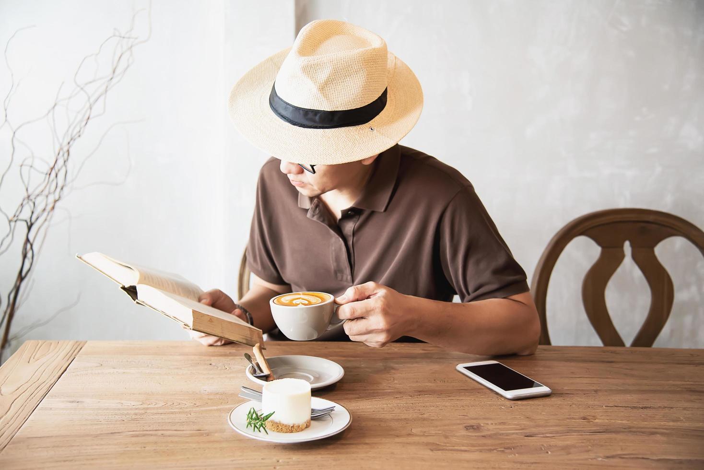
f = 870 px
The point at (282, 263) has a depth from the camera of 1.60 metres.
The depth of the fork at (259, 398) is 1.12 metres.
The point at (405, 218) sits 1.47 metres from the camera.
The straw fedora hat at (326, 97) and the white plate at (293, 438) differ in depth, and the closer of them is the white plate.
